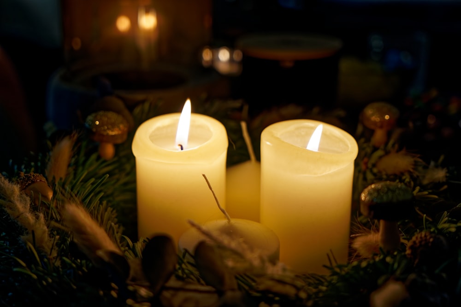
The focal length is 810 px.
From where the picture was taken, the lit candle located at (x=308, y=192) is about 0.528 meters away.
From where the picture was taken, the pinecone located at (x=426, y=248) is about 0.457 meters away.
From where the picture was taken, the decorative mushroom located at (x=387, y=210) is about 0.461 meters away.
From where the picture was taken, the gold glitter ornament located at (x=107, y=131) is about 0.569 meters away.
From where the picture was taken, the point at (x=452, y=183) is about 0.573 meters away.
